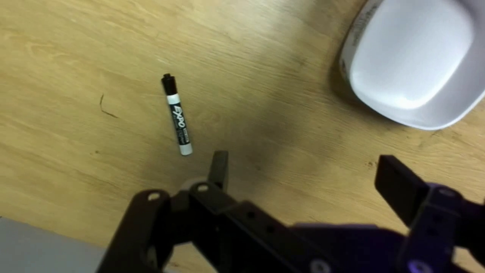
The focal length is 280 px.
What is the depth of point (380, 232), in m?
0.09
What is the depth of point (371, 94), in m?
0.40
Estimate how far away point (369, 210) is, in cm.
48.1
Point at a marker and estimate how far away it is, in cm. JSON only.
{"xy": [169, 83], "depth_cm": 38.3}
